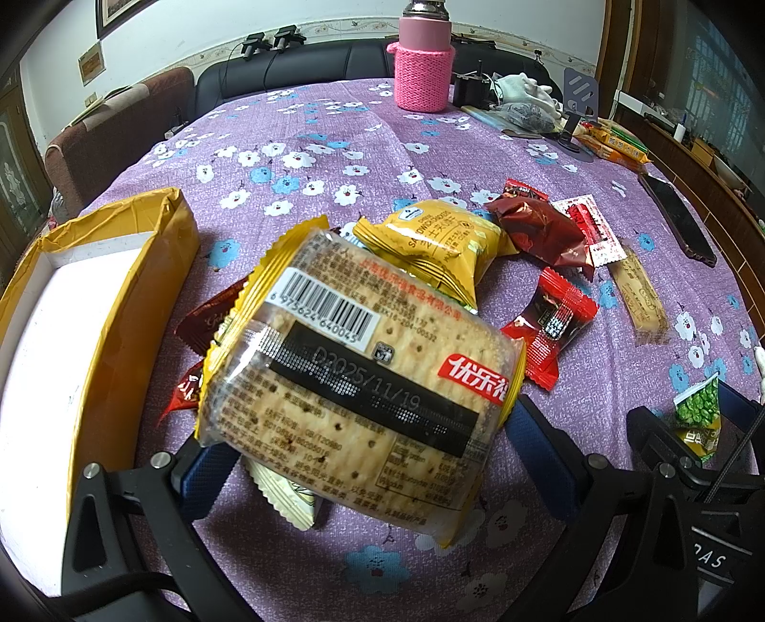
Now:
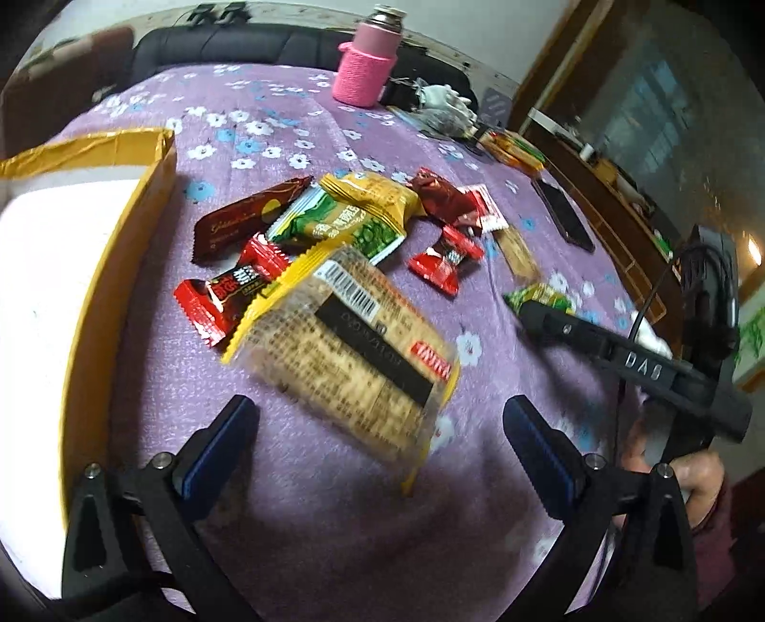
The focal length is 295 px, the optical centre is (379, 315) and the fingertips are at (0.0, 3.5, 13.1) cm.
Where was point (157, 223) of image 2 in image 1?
[176, 300]
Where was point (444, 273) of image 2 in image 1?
[539, 355]
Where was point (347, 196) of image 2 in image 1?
[390, 250]
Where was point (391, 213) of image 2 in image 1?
[455, 272]
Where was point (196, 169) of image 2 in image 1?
[226, 222]
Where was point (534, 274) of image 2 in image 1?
[659, 325]
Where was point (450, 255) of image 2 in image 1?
[548, 325]
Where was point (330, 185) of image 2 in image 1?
[366, 235]
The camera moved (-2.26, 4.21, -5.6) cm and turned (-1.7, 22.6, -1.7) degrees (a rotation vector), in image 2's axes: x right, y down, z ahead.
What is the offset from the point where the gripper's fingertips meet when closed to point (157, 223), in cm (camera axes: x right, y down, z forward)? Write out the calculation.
Match in image 1: (176, 300)
Lens distortion: large, but it mostly cancels out here
Without the rotation = (176, 300) rotated by (1.7, -22.6, 1.7) degrees = (-78, 269)
Parallax in x = -78 - 157 = -235 px
Pixels from centre = -78 - 379 = -457 px
Depth = (focal length × move right - pixels from centre × move ahead) / parallax = (295 × (-2.26) - (-457) × (-5.6)) / (-235) = (-666.7 - 2559.2) / (-235) = -3225.9 / (-235) = 13.7 cm
Right of the camera ≈ -13.7 cm
Down from the camera ≈ -5.7 cm
Offset = (right, down, depth) - fingertips = (-13.7, -5.7, 13.7) - (0.0, 3.5, 13.1) = (-13.7, -9.2, 0.6) cm
If I closed now, would that point be between the fingertips? no
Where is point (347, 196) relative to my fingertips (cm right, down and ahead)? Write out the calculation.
Match in image 1: (390, 250)
Lens distortion: small
Without the rotation = (390, 250) rotated by (1.7, -22.6, 1.7) degrees = (271, 235)
Parallax in x = 271 - 347 = -76 px
Pixels from centre = 271 - 379 = -108 px
Depth = (focal length × move right - pixels from centre × move ahead) / parallax = (295 × (-2.26) - (-108) × (-5.6)) / (-76) = (-666.7 - 604.8) / (-76) = -1271.5 / (-76) = 16.7 cm
Right of the camera ≈ -2.0 cm
Down from the camera ≈ -7.1 cm
Offset = (right, down, depth) - fingertips = (-2.0, -7.1, 16.7) - (0.0, 3.5, 13.1) = (-2.0, -10.6, 3.6) cm
If I closed now, would that point be between the fingertips? no
